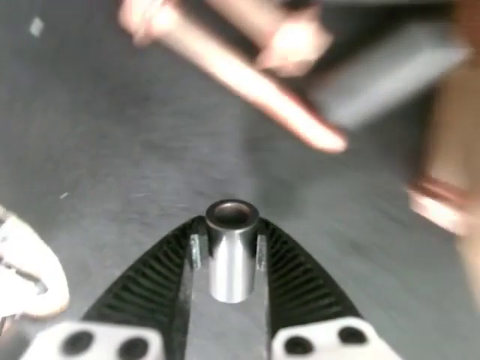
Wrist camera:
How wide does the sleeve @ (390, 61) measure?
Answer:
Something like 2.2 centimetres.
